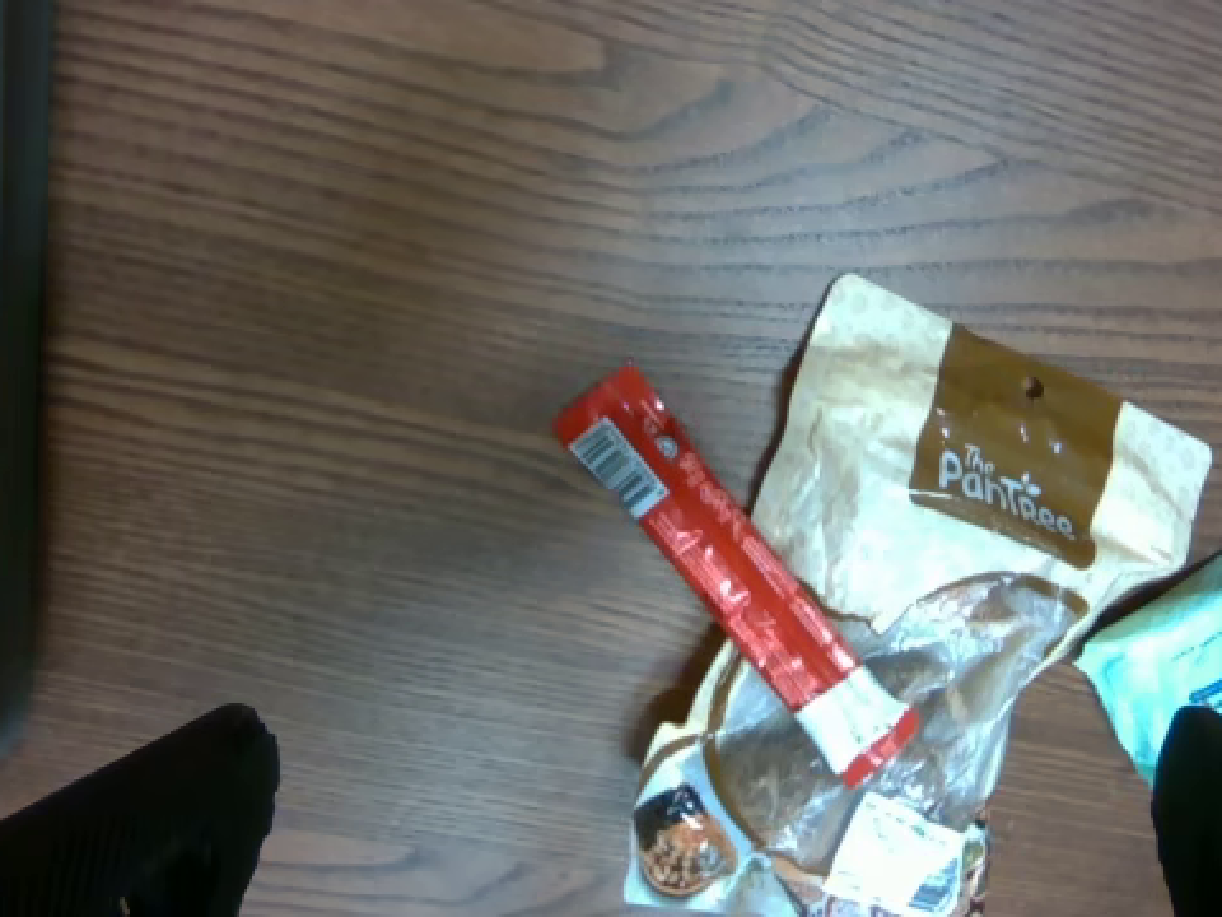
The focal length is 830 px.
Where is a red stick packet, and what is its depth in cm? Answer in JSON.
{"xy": [617, 431], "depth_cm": 26.4}
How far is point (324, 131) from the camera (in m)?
0.240
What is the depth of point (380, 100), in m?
0.240
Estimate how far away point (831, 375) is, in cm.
26.2
